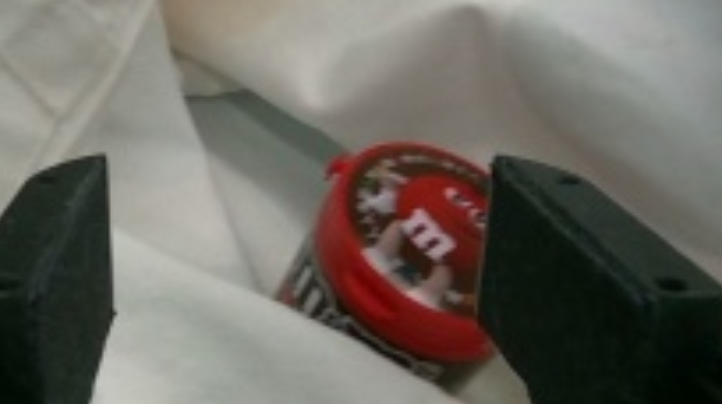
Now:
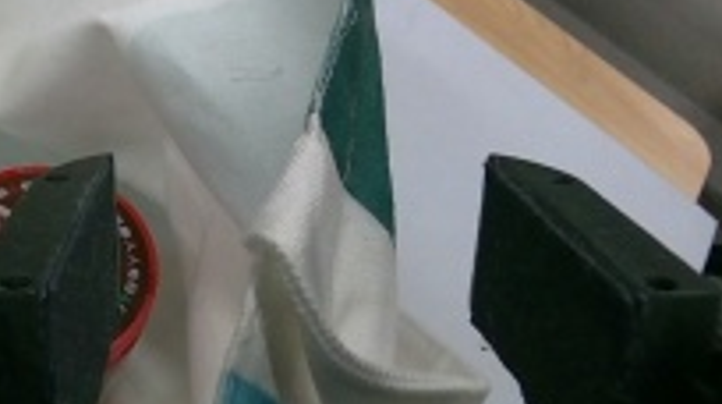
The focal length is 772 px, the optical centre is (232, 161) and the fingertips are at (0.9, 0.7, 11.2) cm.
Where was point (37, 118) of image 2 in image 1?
[363, 113]
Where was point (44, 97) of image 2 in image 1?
[376, 90]
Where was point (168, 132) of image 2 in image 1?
[531, 109]
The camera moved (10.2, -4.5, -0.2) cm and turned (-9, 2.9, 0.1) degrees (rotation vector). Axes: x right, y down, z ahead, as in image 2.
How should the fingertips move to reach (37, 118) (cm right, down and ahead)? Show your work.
Match in image 1: (363, 113)
Lens distortion: small
Without the rotation = (363, 113) rotated by (9, -2.9, -0.1) degrees = (325, -10)
Disparity in x = 325 - 37 = 288 px
Pixels from centre = 325 - 232 = 93 px
Depth = (focal length * move right - pixels from centre * move ahead) / disparity = (772 * 10.2 - 93 * (-0.2)) / 288 = (7874.4 - (-18.6)) / 288 = 7893 / 288 = 27.4 cm
Right of the camera = (x - centre x) * depth / focal length = (37 - 232) * 27.4 / 772 = -6.9 cm
Down from the camera = (y - centre y) * depth / focal length = (118 - 161) * 27.4 / 772 = -1.5 cm
From the fingertips = (right, down, depth) - fingertips = (-6.9, -1.5, 27.4) - (0.9, 0.7, 11.2) = (-7.8, -2.2, 16.2) cm
If I closed now, would that point be between the fingertips? no
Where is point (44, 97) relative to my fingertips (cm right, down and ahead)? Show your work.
Match in image 1: (376, 90)
Lens distortion: small
Without the rotation = (376, 90) rotated by (9, -2.9, -0.1) degrees = (339, -34)
Disparity in x = 339 - 44 = 295 px
Pixels from centre = 339 - 232 = 107 px
Depth = (focal length * move right - pixels from centre * move ahead) / disparity = (772 * 10.2 - 107 * (-0.2)) / 295 = (7874.4 - (-21.4)) / 295 = 7895.8 / 295 = 26.8 cm
Right of the camera = (x - centre x) * depth / focal length = (44 - 232) * 26.8 / 772 = -6.5 cm
Down from the camera = (y - centre y) * depth / focal length = (97 - 161) * 26.8 / 772 = -2.2 cm
From the fingertips = (right, down, depth) - fingertips = (-6.5, -2.2, 26.8) - (0.9, 0.7, 11.2) = (-7.4, -2.9, 15.6) cm
If I closed now, would that point be between the fingertips? no
